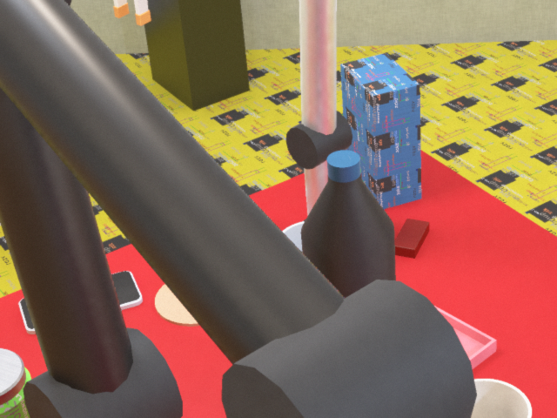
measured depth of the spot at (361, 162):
1.55 metres.
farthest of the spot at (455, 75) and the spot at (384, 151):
The spot at (455, 75).
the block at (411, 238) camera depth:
1.47 metres.
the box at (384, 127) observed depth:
1.48 metres.
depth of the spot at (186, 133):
0.75 metres.
